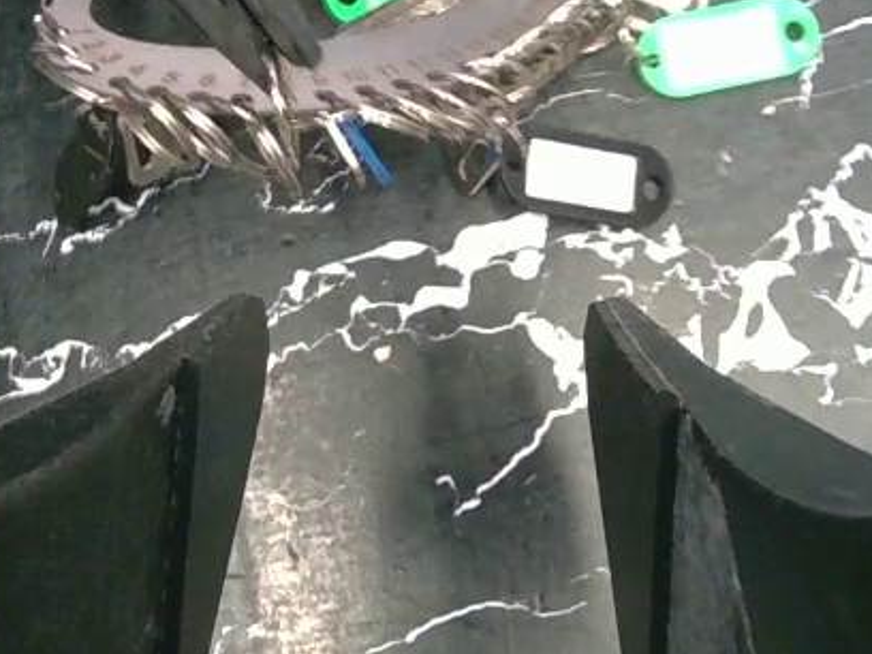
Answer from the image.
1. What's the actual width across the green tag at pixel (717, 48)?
2.2 centimetres.
